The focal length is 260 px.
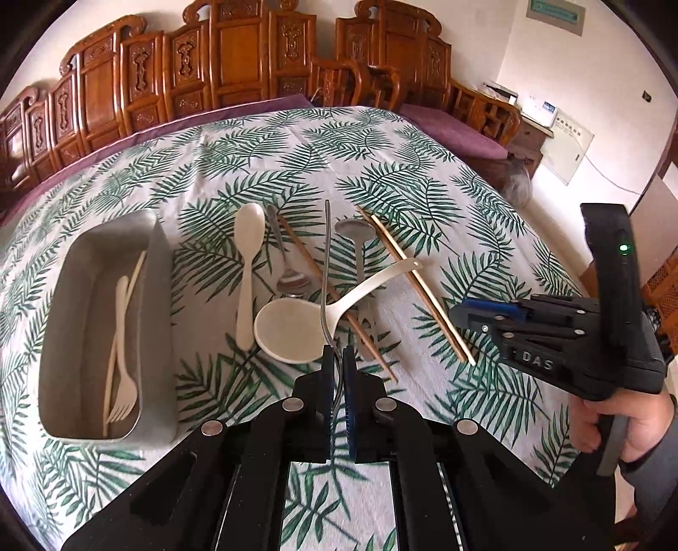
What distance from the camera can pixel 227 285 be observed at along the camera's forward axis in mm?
220

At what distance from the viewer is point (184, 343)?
183mm

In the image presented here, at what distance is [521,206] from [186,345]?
6.267 ft

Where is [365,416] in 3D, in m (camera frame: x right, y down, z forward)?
(0.009, 0.041, 0.078)

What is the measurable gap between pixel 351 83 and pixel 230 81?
1.911 feet

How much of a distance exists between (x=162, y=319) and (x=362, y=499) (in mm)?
198

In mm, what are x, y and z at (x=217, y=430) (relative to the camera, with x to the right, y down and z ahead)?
(-37, 44, 66)

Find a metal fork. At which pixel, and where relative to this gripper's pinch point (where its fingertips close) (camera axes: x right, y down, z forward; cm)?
(326,271), offset (-1.1, -5.0, 10.4)

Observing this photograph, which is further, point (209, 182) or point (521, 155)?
point (521, 155)

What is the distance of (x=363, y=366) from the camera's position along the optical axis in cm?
19.3

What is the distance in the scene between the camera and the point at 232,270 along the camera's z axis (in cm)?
23.0

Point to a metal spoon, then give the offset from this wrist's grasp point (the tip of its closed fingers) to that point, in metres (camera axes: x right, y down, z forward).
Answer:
(288, 273), offset (-0.045, -0.049, 0.103)

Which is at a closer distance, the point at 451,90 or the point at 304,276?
the point at 304,276

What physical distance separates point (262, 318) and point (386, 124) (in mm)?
556

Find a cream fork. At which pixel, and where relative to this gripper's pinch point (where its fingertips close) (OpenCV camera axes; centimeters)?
(123, 382), offset (-17.4, 4.1, 1.6)

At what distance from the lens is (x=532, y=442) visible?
15.5 cm

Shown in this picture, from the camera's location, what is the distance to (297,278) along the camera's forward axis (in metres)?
0.23

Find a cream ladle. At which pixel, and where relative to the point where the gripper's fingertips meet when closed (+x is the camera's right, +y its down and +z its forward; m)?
(292, 328), offset (-0.032, -0.007, 0.050)

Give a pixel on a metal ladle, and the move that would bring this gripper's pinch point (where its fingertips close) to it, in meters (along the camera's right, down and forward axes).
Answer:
[355, 237], offset (0.018, -0.088, 0.141)

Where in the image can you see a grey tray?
(63, 339)

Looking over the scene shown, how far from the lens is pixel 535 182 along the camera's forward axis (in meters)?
1.28

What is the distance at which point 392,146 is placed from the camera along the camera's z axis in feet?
1.44

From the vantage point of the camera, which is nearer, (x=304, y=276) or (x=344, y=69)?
(x=304, y=276)
